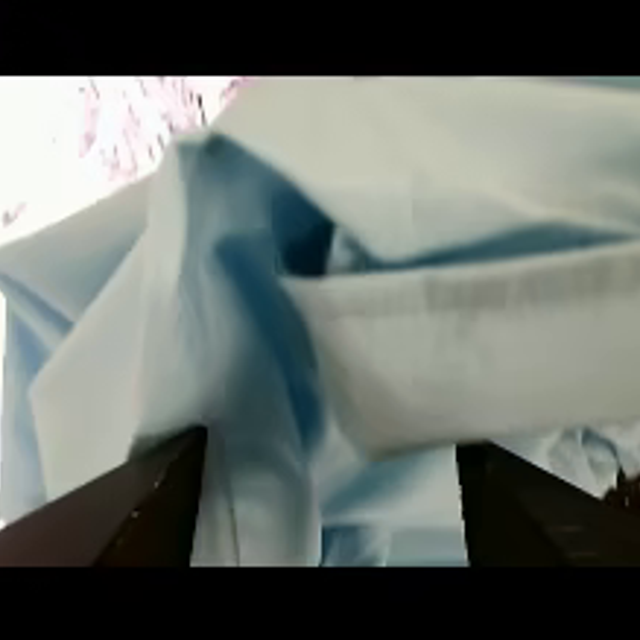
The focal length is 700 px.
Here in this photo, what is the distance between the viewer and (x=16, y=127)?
0.843ft

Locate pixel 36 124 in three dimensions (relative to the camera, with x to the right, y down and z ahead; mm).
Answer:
(-106, -73, 259)

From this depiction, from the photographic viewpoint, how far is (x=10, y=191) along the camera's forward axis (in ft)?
0.843

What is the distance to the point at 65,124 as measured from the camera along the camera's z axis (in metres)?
0.263

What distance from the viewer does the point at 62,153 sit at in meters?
0.262

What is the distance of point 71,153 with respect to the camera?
0.263 meters

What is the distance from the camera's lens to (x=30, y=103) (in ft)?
0.847

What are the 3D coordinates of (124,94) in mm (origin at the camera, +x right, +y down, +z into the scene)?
(-75, -86, 268)

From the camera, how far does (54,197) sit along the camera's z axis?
261mm

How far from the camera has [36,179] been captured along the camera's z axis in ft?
0.852

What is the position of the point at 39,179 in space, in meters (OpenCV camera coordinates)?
(-0.105, -0.053, 0.260)

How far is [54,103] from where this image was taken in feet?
0.855
